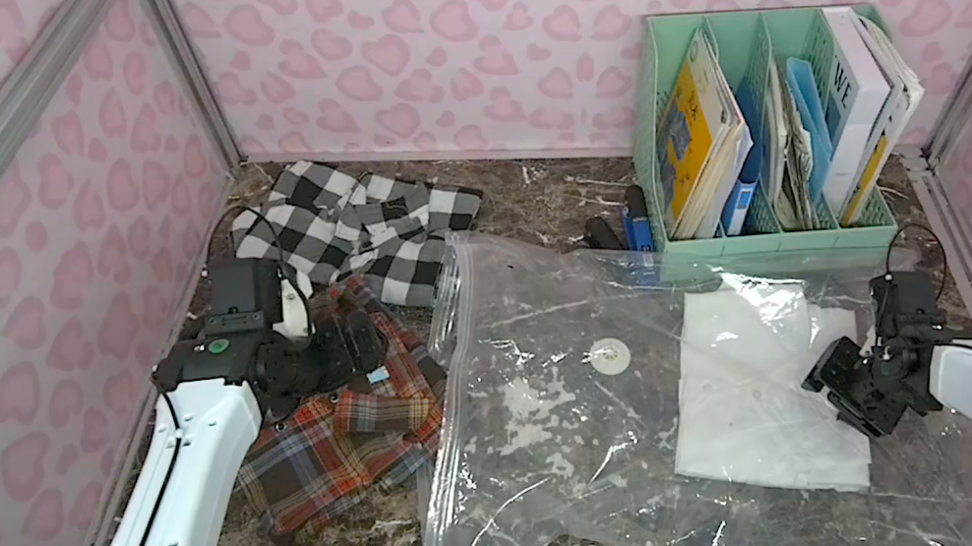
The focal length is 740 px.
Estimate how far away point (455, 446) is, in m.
0.802
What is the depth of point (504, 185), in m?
1.205
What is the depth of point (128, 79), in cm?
99.2
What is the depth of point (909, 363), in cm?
68.4
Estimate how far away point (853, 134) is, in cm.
99.4
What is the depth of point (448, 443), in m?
0.798
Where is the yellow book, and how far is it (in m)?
(704, 138), 0.957 m
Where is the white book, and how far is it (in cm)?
(857, 147), 101.1 cm
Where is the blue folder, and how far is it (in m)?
(808, 107), 0.946 m
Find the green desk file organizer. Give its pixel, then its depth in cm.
(756, 135), 89.4 cm
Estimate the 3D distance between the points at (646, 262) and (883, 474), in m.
0.395
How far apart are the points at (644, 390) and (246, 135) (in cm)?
79.0
